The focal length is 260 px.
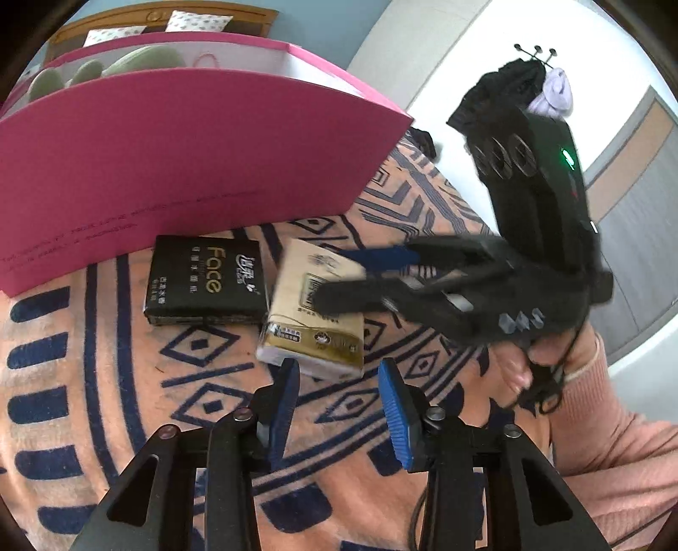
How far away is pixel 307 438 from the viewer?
11.7 cm

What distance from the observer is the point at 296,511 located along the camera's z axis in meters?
0.092

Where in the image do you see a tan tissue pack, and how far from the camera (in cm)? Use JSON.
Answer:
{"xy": [314, 317], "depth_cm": 12.8}

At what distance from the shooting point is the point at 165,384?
0.098 metres

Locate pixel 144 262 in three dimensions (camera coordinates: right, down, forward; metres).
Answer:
(-0.114, -0.021, 0.120)

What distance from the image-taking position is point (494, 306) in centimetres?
9.4

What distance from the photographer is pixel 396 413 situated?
8.1cm

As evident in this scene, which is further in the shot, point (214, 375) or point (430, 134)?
point (430, 134)

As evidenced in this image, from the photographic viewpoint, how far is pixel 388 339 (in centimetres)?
17.6

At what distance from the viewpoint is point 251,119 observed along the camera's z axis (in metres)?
0.096

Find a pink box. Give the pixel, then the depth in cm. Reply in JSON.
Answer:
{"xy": [182, 157], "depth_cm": 9.2}

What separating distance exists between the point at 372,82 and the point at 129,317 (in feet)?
7.432

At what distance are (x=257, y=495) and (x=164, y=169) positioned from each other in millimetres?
157

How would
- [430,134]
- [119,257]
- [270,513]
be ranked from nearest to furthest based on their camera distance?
[270,513], [119,257], [430,134]

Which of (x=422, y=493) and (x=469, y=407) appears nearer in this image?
(x=422, y=493)

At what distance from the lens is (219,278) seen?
12.0 cm

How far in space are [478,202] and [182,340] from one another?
1.597 meters

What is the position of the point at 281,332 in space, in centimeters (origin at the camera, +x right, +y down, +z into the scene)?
(-2.7, 1.5, 11.8)

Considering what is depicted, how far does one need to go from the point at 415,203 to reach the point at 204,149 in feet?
0.911
